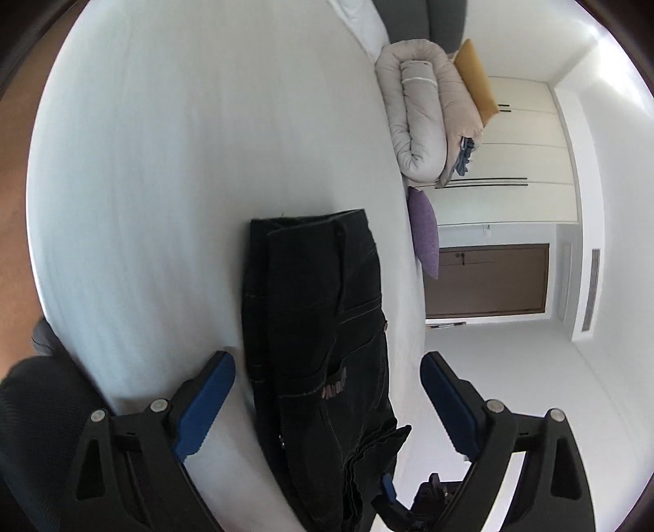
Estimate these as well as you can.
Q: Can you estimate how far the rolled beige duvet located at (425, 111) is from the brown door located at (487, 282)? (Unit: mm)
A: 2812
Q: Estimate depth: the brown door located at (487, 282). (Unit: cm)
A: 288.9
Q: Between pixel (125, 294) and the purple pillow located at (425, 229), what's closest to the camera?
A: pixel (125, 294)
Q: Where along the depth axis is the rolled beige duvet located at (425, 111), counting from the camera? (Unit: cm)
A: 77.9
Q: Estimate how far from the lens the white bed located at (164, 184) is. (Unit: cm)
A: 8.8
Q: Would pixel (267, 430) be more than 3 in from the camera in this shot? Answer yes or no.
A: yes
